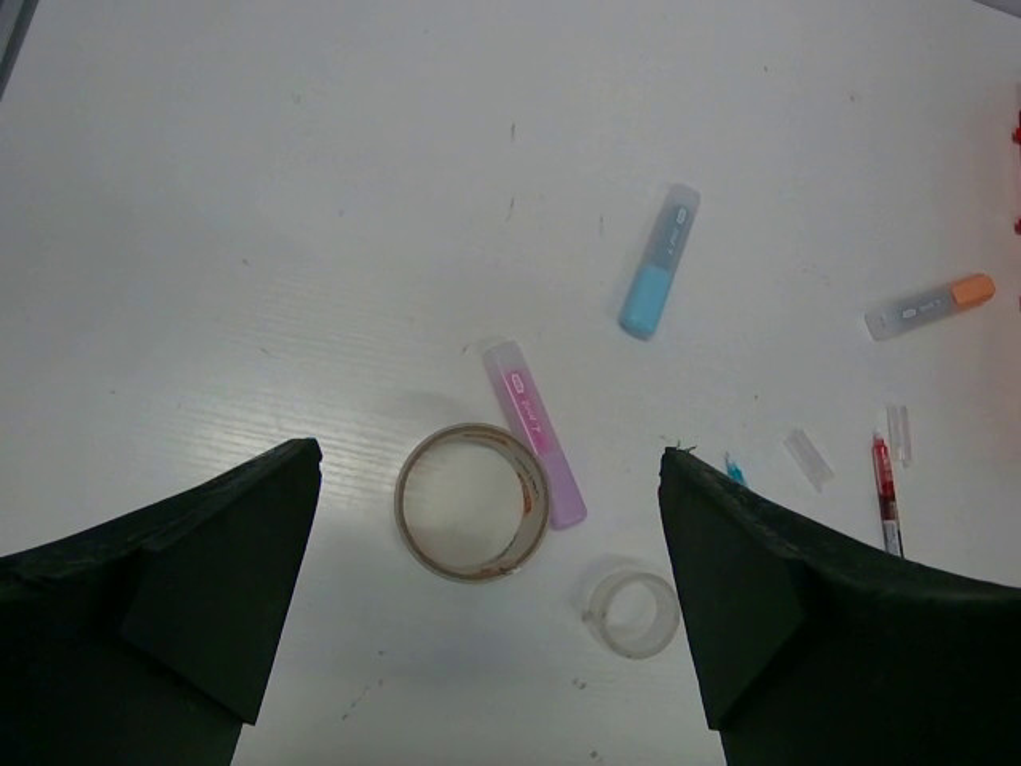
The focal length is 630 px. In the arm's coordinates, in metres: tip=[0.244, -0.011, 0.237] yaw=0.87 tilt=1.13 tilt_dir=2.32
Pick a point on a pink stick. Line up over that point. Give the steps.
Pink stick: at (535, 431)
Where the gripper would land: (406, 504)
Gap right in the image ≈ 0.074 m
Gap up in the image ≈ 0.044 m
Image right, in the arm's axes = (cos(yaw), sin(yaw)) = (cos(0.87), sin(0.87)) = (0.645, 0.764)
Image up, in the arm's axes = (-sin(yaw), cos(yaw)) = (-0.764, 0.645)
Move = gap right × image right + gap up × image up = 0.074 × (0.645, 0.764) + 0.044 × (-0.764, 0.645) = (0.014, 0.085) m
New position = tip + move = (0.244, -0.011) + (0.014, 0.085) = (0.258, 0.074) m
Length of the move = √(0.014² + 0.085²) = 0.086 m
Lined up before moving (within 0.02 m)? 0.086 ≥ 0.02, so no
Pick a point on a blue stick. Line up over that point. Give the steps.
Blue stick: at (659, 283)
Where the gripper would land: (406, 504)
Gap right in the image ≈ 0.159 m
Gap up in the image ≈ 0.147 m
Image right, in the arm's axes = (cos(yaw), sin(yaw)) = (cos(0.87), sin(0.87)) = (0.645, 0.764)
Image up, in the arm's axes = (-sin(yaw), cos(yaw)) = (-0.764, 0.645)
Move = gap right × image right + gap up × image up = 0.159 × (0.645, 0.764) + 0.147 × (-0.764, 0.645) = (-0.010, 0.216) m
New position = tip + move = (0.244, -0.011) + (-0.010, 0.216) = (0.234, 0.205) m
Length of the move = √((-0.010)² + 0.216²) = 0.216 m
Lined up before moving (within 0.02 m)? 0.216 ≥ 0.02, so no
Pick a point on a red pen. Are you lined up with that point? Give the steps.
Red pen: at (886, 495)
Where the gripper would land: (406, 504)
Gap right in the image ≈ 0.336 m
Gap up in the image ≈ 0.011 m
Image right, in the arm's axes = (cos(yaw), sin(yaw)) = (cos(0.87), sin(0.87)) = (0.645, 0.764)
Image up, in the arm's axes = (-sin(yaw), cos(yaw)) = (-0.764, 0.645)
Move = gap right × image right + gap up × image up = 0.336 × (0.645, 0.764) + 0.011 × (-0.764, 0.645) = (0.208, 0.264) m
New position = tip + move = (0.244, -0.011) + (0.208, 0.264) = (0.452, 0.253) m
Length of the move = √(0.208² + 0.264²) = 0.336 m
Lined up (within 0.02 m)? 0.336 ≥ 0.02, so no
